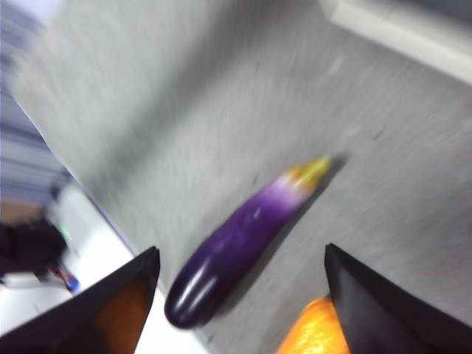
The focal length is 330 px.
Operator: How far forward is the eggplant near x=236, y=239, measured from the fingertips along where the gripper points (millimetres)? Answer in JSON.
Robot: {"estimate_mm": 149}
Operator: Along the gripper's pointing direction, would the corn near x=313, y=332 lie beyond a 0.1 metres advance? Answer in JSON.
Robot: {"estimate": false}
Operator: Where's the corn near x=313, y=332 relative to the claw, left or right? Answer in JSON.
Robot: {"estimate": "right"}
